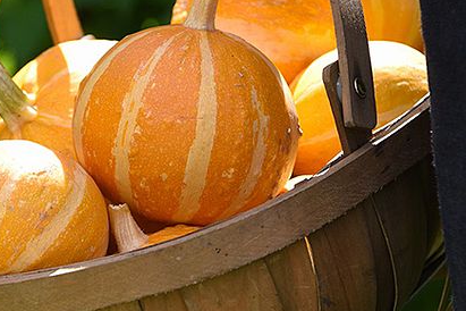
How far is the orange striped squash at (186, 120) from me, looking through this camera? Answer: 85.2 centimeters
